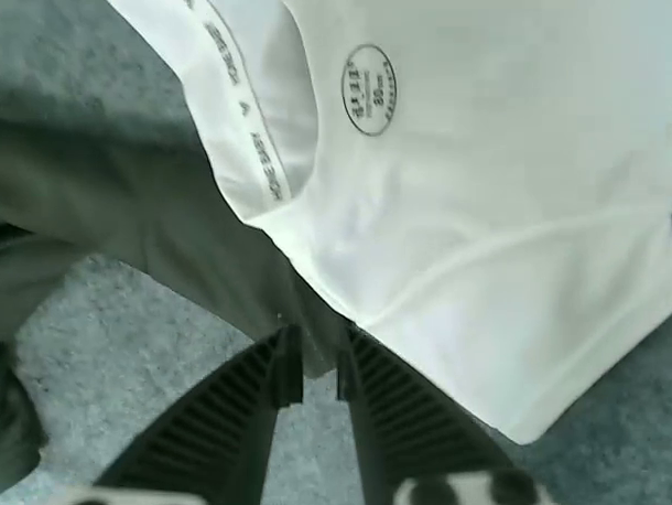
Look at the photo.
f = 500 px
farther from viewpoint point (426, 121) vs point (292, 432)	Point (292, 432).
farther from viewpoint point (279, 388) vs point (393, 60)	Point (393, 60).
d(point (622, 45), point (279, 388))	7.1 in.
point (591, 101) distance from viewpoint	7.7 in.
